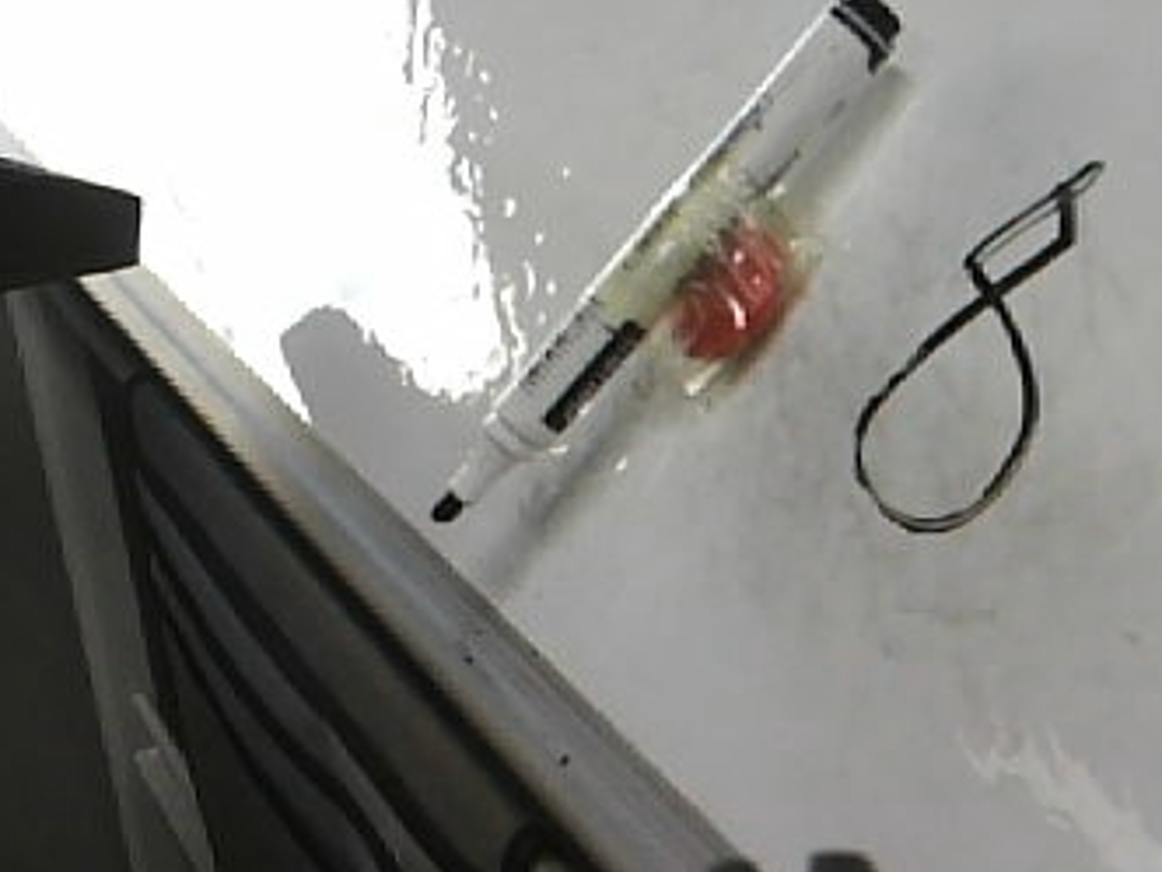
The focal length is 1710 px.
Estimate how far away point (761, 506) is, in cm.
33.3
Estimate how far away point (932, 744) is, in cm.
28.4
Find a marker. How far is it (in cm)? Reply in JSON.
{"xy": [817, 82], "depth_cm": 34.6}
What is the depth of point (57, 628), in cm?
110.4
